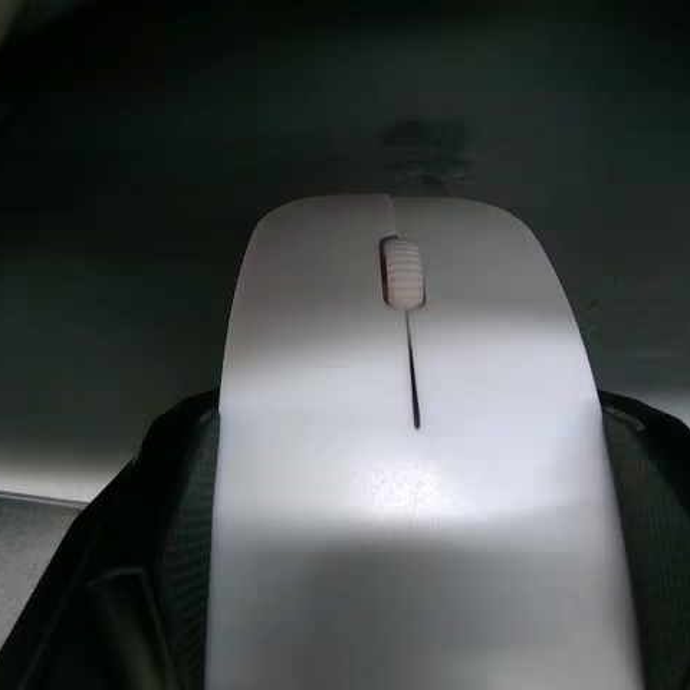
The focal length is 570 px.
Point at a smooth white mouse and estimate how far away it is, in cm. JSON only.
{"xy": [440, 552], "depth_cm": 7.4}
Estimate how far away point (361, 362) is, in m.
0.084
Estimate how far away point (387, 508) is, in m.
0.076
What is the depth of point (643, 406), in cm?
8.6
